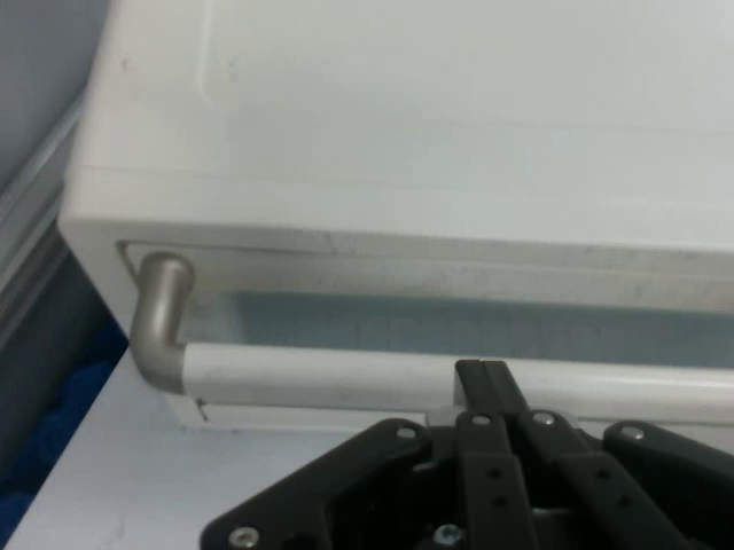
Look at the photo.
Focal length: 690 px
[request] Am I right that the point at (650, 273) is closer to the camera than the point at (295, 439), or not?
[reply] yes
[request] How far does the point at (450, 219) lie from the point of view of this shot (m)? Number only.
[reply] 0.257
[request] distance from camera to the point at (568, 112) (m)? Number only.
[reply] 0.278
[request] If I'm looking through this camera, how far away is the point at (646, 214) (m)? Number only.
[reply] 0.260
